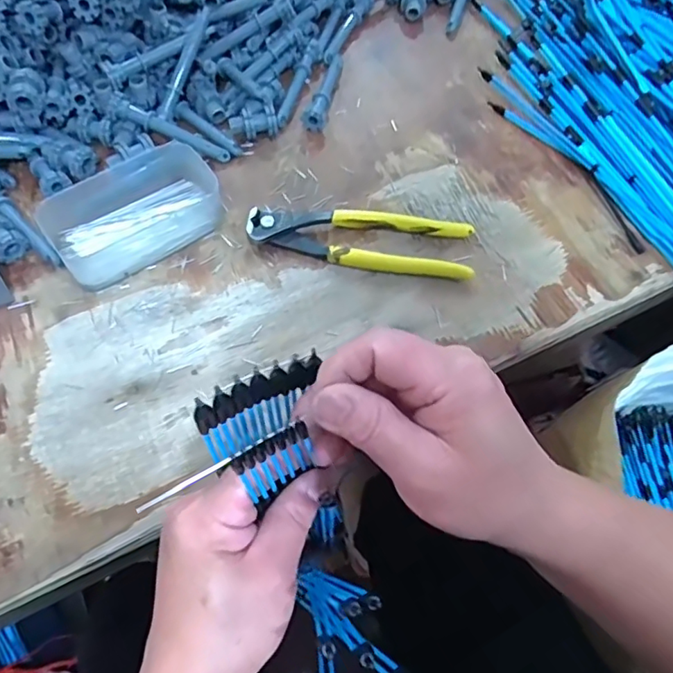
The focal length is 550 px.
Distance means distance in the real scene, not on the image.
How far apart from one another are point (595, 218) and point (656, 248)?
49 mm

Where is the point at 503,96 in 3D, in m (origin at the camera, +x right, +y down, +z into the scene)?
(0.151, -0.217, 0.500)

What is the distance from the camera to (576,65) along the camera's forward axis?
51.1 cm

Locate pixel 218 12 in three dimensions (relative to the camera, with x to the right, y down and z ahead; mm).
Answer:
(-100, -275, 469)

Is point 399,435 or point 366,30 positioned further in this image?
point 366,30

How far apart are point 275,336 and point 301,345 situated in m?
0.02

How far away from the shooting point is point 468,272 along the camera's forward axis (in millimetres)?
398

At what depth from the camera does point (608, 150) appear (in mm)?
461

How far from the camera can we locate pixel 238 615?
0.719 feet

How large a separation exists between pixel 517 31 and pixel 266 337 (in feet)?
1.35

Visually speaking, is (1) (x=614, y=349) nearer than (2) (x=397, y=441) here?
No

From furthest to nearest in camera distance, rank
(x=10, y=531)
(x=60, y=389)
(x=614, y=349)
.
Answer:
(x=614, y=349) → (x=60, y=389) → (x=10, y=531)

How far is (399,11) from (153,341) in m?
0.43

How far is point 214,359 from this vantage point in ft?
1.21

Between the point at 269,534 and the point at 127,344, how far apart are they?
0.19m

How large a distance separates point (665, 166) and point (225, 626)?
46.7cm

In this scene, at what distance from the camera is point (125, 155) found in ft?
1.39

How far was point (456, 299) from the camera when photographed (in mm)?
399

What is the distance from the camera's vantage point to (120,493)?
0.32 m

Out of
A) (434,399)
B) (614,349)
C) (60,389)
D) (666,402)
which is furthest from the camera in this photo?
(614,349)

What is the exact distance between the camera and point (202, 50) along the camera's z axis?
48.0 cm

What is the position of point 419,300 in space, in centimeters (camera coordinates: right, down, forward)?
(5.9, -2.6, 39.3)
